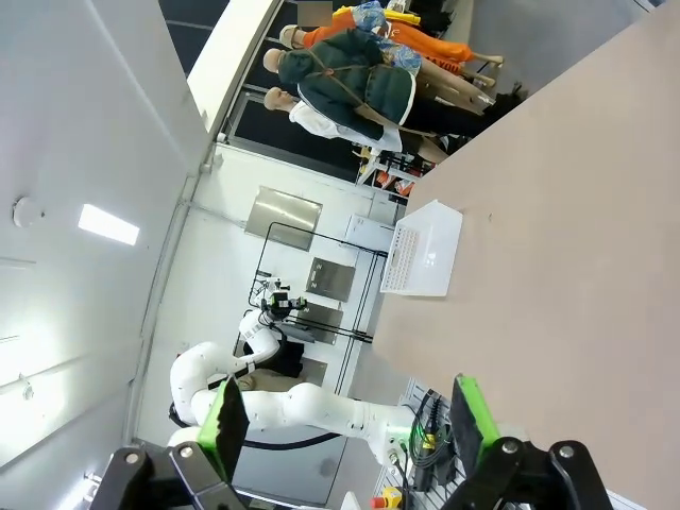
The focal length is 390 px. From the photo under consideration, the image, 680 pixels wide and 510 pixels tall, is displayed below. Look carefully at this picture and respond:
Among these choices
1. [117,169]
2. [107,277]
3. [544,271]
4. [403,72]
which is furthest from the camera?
[107,277]

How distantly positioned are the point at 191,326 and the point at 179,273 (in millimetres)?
586

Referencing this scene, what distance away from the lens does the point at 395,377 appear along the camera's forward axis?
9.917ft

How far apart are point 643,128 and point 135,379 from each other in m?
4.30

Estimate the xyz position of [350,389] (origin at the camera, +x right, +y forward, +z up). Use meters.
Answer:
(0.063, 4.210, -1.393)

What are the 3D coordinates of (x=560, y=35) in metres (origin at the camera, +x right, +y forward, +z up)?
(1.338, 1.817, 1.428)

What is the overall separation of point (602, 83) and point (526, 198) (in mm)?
236

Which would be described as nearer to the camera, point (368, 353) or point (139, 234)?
point (139, 234)

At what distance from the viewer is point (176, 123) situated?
294.9 centimetres

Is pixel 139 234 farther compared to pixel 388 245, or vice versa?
pixel 388 245

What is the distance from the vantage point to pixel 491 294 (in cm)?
63.1

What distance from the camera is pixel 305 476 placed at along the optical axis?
12.308 feet

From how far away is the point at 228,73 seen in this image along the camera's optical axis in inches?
146.49

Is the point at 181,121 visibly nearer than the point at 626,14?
No

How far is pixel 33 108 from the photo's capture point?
123.1cm

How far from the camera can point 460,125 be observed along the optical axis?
2.13m

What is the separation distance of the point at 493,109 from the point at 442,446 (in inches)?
85.79

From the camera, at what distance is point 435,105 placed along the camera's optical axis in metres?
2.08

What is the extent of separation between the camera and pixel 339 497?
3.40 metres

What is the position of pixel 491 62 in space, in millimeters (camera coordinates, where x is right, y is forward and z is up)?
(1178, 2641, 1636)

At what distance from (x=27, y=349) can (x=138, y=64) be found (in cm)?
185.6

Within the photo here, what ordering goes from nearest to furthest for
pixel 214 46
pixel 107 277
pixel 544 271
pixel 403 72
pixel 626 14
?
pixel 544 271 → pixel 626 14 → pixel 403 72 → pixel 107 277 → pixel 214 46

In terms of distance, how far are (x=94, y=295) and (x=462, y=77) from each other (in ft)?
10.75
